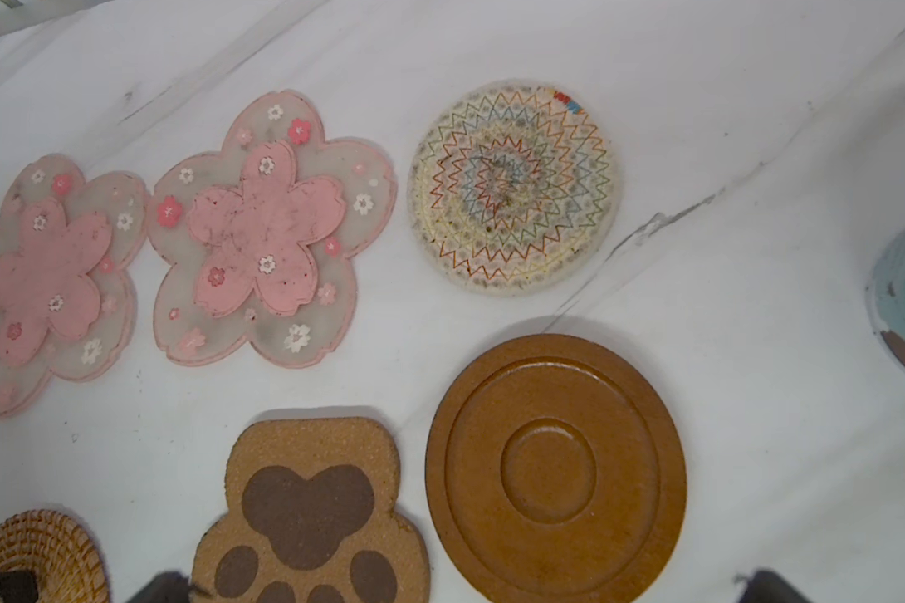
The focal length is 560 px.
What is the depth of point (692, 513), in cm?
22.7
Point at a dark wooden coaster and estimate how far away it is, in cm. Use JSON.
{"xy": [555, 460], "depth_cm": 23.9}
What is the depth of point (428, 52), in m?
0.31
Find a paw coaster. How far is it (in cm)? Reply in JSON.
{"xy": [311, 571], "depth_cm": 25.4}
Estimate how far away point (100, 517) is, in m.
0.29
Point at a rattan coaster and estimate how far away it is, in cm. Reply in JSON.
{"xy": [41, 543], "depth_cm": 29.6}
